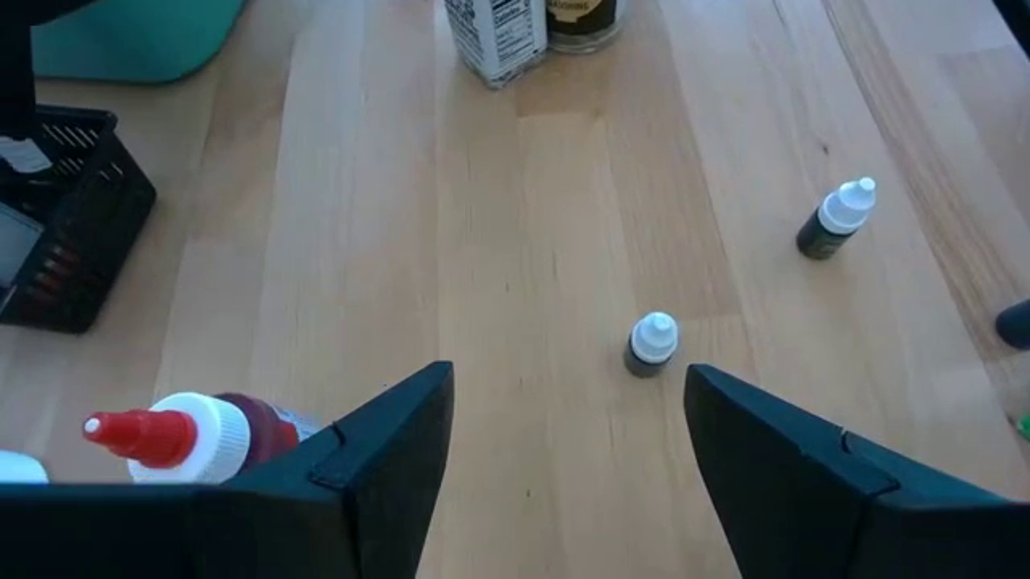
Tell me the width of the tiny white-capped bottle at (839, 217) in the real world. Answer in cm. Approximately 1.8 cm.
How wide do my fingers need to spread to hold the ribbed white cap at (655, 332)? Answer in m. Approximately 0.017 m.
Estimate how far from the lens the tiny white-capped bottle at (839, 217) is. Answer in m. Approximately 0.219 m.
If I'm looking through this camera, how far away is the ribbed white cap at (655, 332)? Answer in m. Approximately 0.200 m.
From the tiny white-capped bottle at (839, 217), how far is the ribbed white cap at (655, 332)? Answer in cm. Approximately 9.8 cm.
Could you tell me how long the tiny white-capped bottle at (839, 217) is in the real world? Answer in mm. Approximately 46 mm.
